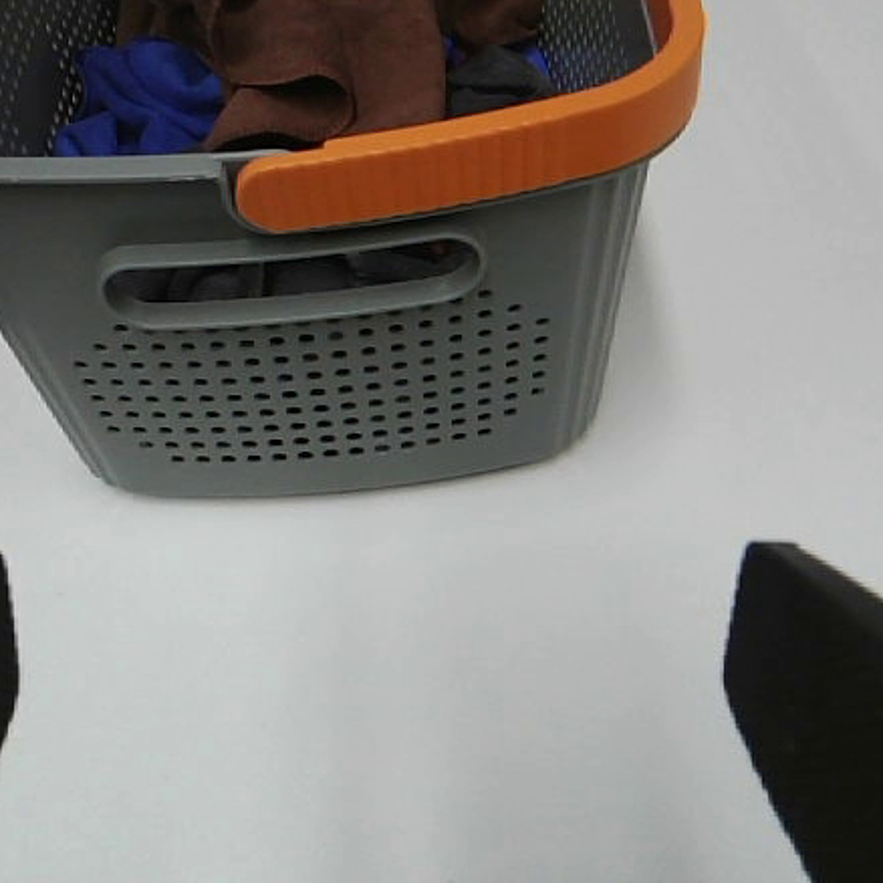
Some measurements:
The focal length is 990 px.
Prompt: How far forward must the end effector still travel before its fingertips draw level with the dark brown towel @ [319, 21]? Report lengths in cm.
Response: ~36.7 centimetres

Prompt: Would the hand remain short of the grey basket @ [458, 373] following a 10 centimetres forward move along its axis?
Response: yes

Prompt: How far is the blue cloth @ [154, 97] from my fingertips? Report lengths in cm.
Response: ~40.3 centimetres

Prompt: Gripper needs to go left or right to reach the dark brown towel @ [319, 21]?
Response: left

